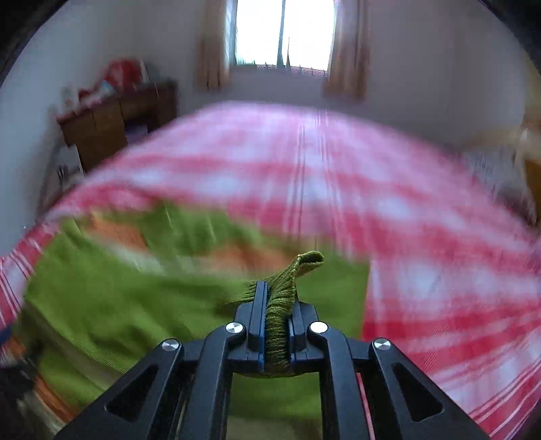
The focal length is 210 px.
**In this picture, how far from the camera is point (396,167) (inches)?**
19.5 in.

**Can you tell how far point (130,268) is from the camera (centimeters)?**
19.6 cm.

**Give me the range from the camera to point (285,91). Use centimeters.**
161.5 cm.

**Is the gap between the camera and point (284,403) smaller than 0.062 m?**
No.

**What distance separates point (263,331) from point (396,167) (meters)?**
0.594 m.

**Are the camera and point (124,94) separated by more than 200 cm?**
No.

